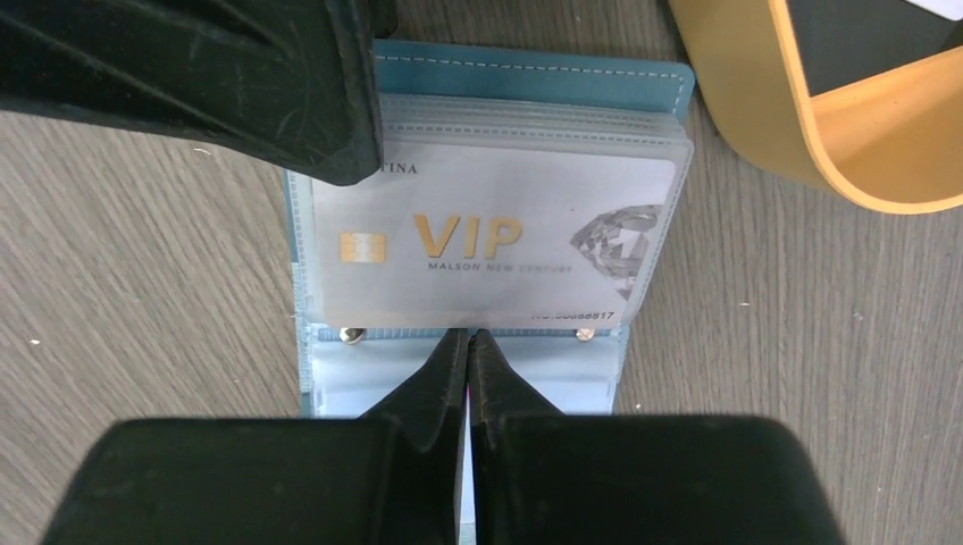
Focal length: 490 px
The depth of the white credit card at (x=486, y=237) is 5 inches.
The overall length of the white credit card at (x=486, y=237) works out to 3 inches.
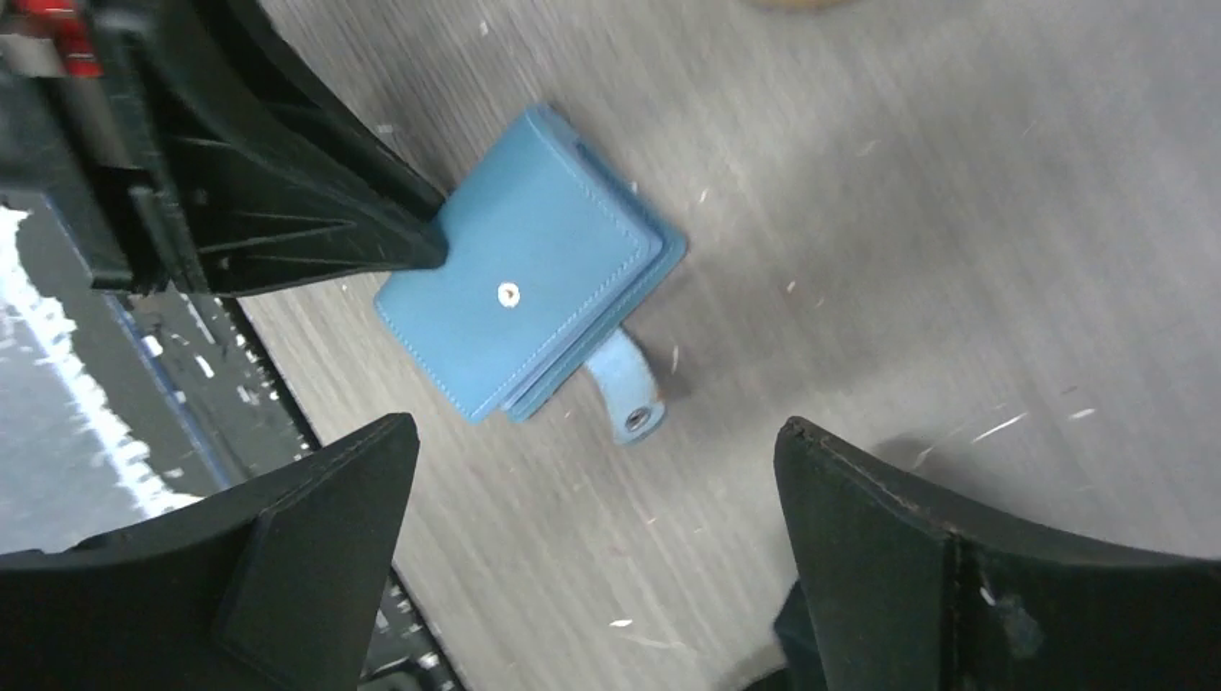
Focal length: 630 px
The depth of the blue card holder at (x=566, y=251) is 9 inches.
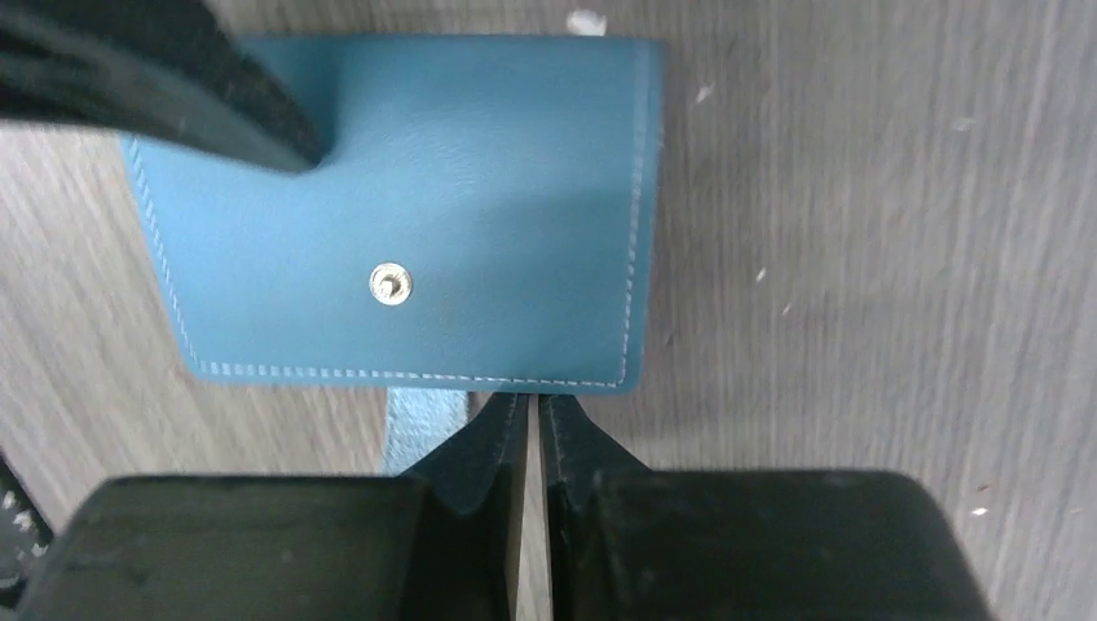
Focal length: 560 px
The depth of the blue card holder at (x=481, y=184) is 4 inches.
